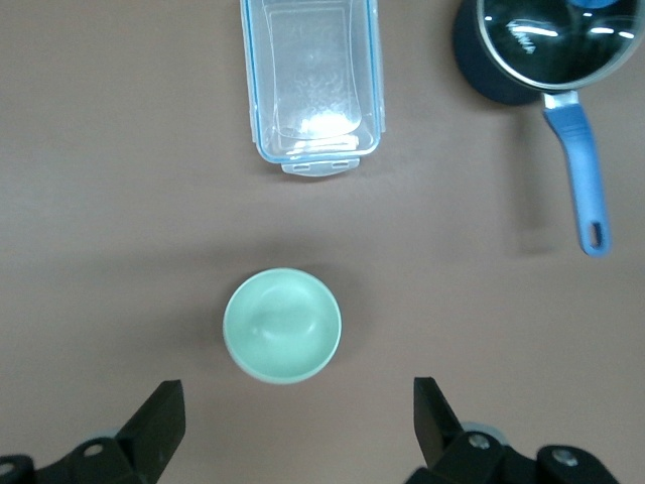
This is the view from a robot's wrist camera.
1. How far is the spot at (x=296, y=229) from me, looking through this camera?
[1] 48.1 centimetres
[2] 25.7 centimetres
1
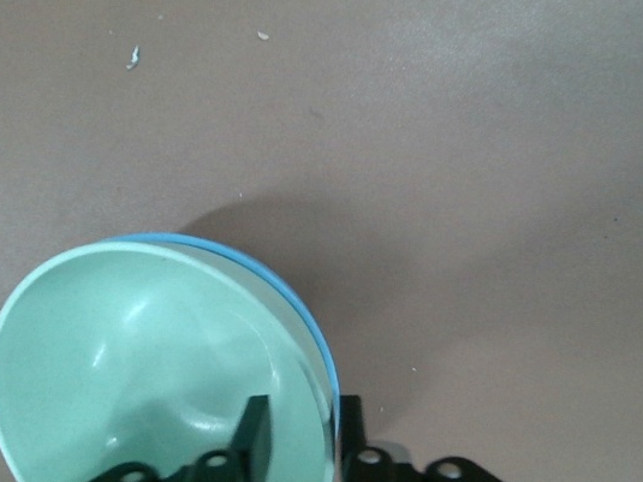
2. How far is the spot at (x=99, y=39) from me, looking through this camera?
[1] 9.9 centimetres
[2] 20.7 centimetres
2
